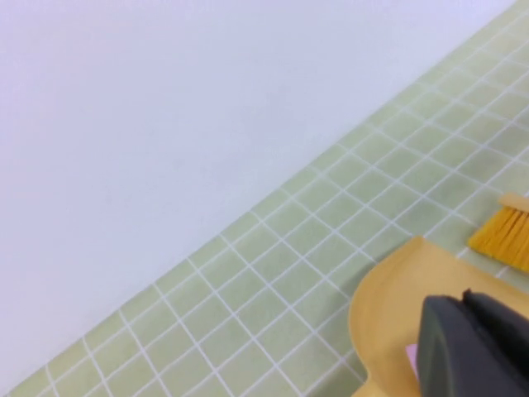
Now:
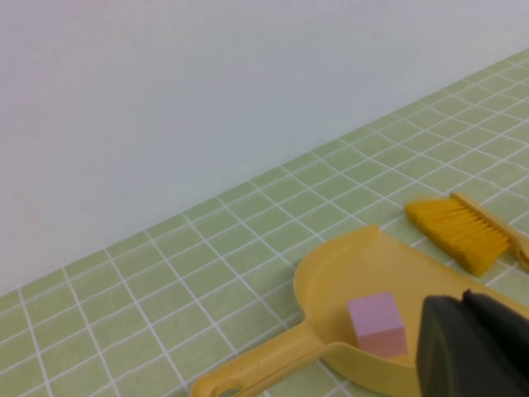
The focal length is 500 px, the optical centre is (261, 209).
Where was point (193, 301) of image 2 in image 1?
[251, 339]
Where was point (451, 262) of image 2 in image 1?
[503, 273]
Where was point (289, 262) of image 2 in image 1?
[337, 286]
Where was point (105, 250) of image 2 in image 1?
[155, 286]
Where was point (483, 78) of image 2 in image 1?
[513, 22]
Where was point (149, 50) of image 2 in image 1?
[161, 99]
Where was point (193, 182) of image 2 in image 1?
[226, 204]
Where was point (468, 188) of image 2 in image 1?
[511, 177]
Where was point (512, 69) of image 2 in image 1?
out of view
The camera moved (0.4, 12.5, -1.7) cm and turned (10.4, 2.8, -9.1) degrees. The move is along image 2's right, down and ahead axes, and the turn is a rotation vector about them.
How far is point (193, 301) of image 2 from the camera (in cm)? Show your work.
Match in image 1: (251, 339)
Lens distortion: small
Without the rotation = (251, 339) rotated by (-10.4, -2.8, 9.1) degrees = (196, 437)
Parallax in y = 437 - 301 = 136 px
Pixels from centre = 437 - 209 = 228 px
Depth = (focal length × move down - pixels from centre × move ahead) / parallax = (500 × 12.5 - 228 × (-1.7)) / 136 = (6250 - (-387.6)) / 136 = 6637.6 / 136 = 48.8 cm
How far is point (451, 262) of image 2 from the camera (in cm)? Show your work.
Match in image 1: (503, 273)
Lens distortion: small
Without the rotation = (503, 273) rotated by (-10.4, -2.8, 9.1) degrees = (464, 403)
Parallax in y = 403 - 262 = 141 px
Pixels from centre = 403 - 209 = 194 px
Depth = (focal length × move down - pixels from centre × move ahead) / parallax = (500 × 12.5 - 194 × (-1.7)) / 141 = (6250 - (-329.8)) / 141 = 6579.8 / 141 = 46.7 cm
